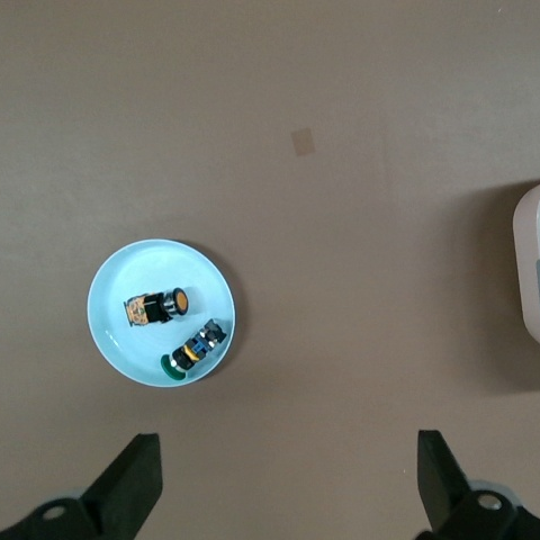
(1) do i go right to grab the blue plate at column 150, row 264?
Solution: no
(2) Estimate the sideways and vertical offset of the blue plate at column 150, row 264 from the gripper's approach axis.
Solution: left: 20 cm; up: 4 cm
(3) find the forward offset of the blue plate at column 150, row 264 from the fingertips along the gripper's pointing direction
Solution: 38 cm
